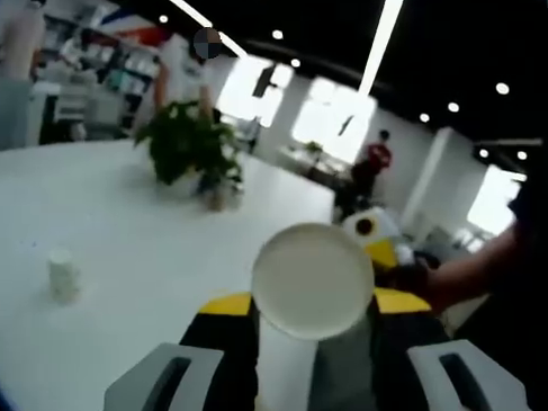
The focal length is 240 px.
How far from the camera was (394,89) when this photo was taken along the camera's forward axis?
4114 mm

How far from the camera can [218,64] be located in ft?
17.874

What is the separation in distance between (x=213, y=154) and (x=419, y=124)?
5.492m

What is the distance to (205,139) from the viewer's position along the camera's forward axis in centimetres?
71.5

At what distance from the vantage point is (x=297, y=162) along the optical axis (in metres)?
3.422

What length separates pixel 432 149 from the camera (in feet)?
14.766

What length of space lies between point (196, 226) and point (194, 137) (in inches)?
10.60

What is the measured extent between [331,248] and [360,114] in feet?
18.338

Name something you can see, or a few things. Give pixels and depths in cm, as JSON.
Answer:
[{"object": "potted green plant", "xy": [190, 144], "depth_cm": 68.3}, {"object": "white table", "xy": [114, 217], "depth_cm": 53.6}, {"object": "white paper cup", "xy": [312, 282], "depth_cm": 9.9}]

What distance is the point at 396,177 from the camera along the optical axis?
4.972 metres

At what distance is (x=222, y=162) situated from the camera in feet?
2.579

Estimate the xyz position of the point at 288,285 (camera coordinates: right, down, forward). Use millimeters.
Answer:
(6, 35, 100)

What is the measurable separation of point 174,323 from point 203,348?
0.360m

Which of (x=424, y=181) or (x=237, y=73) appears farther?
(x=237, y=73)

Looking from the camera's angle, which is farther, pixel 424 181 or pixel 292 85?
pixel 292 85

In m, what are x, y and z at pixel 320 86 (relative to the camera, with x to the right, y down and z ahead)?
(1.019, -2.777, 5.034)

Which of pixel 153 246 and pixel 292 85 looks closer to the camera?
pixel 153 246

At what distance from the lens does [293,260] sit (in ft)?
0.343
